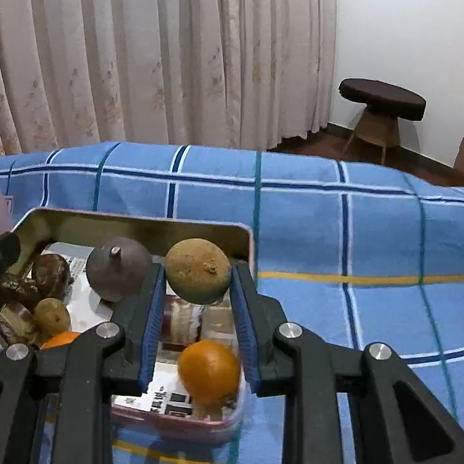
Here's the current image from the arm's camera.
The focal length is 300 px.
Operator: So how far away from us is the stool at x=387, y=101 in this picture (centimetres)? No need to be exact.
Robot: 146cm
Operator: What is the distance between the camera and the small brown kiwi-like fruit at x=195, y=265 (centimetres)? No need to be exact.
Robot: 11cm
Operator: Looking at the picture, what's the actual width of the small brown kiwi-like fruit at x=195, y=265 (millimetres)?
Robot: 24mm
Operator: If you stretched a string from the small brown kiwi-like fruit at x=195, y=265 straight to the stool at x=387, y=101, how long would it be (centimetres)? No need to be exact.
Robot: 186cm
